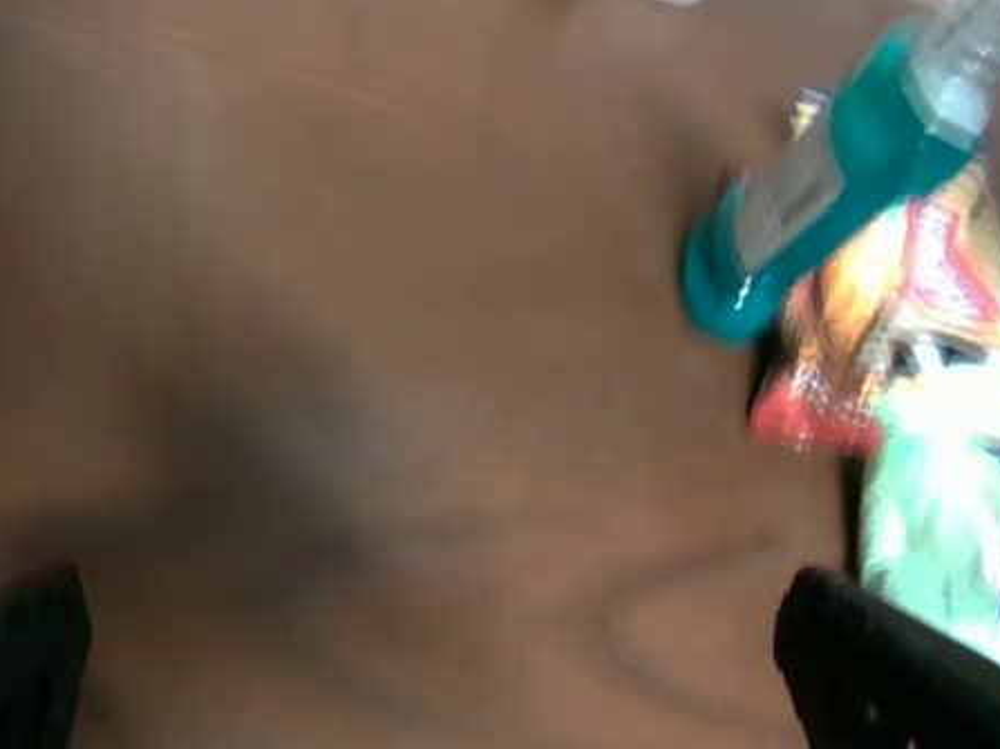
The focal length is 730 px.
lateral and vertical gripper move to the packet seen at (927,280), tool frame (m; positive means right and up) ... (0.257, -0.060)
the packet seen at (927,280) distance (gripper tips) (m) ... 0.383
